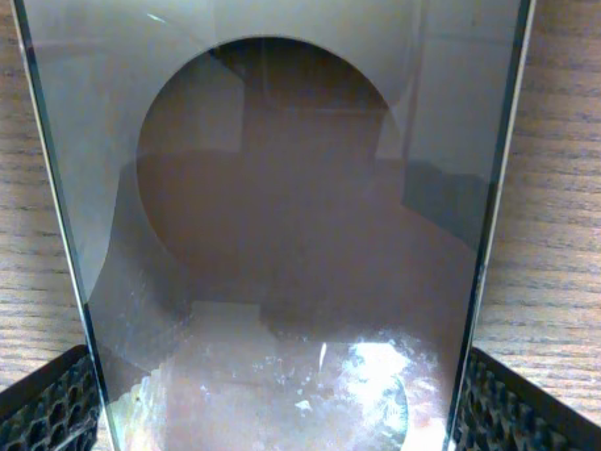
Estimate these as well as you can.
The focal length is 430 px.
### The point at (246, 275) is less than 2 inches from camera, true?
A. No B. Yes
A. No

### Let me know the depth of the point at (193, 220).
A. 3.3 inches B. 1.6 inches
A. 3.3 inches

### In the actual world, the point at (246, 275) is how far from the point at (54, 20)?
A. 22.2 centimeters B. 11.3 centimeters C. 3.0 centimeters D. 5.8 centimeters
D. 5.8 centimeters

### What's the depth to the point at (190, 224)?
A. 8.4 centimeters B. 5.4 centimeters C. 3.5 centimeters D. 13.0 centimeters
A. 8.4 centimeters

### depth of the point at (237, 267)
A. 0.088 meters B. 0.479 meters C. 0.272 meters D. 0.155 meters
A. 0.088 meters

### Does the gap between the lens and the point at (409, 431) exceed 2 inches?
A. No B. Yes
B. Yes

